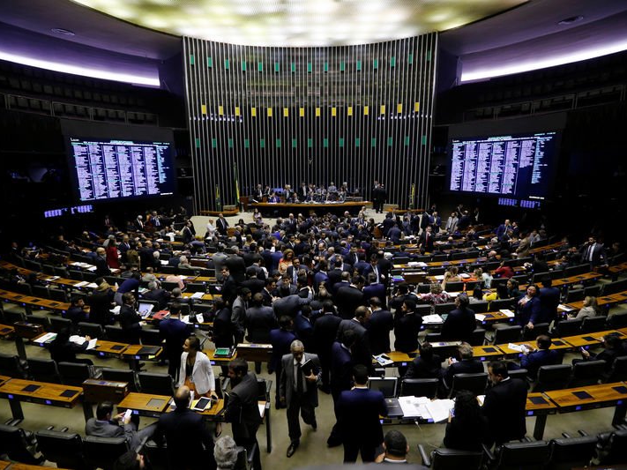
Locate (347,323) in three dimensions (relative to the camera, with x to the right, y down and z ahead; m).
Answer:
(0.39, 1.04, 4.09)

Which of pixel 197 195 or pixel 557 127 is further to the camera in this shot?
pixel 197 195

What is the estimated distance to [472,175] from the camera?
14.9m

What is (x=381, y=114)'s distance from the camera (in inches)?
751

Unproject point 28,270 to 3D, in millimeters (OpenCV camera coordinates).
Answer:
(-7752, 959, 9323)

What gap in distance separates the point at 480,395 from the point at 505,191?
37.9 feet

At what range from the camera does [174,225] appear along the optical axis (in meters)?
14.8

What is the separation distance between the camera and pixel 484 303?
6.24m

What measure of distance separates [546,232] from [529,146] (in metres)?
3.13

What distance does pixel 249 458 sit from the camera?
10.7ft

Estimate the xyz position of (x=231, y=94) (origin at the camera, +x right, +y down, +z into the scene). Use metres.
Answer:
(-4.43, -7.57, 18.68)

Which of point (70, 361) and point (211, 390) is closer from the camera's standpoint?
point (211, 390)

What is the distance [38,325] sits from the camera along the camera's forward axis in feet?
17.8

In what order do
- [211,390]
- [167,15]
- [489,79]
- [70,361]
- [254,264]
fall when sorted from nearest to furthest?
[211,390]
[70,361]
[254,264]
[167,15]
[489,79]

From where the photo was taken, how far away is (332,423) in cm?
438

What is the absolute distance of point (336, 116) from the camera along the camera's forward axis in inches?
769

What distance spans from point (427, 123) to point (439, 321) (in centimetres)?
1514

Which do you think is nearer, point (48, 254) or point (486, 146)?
point (48, 254)

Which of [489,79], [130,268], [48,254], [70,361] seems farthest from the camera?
[489,79]

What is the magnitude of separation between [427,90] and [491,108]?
3.33 metres

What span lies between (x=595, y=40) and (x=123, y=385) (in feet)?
62.2

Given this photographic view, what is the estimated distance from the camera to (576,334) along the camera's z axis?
222 inches

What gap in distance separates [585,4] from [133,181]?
17.2m
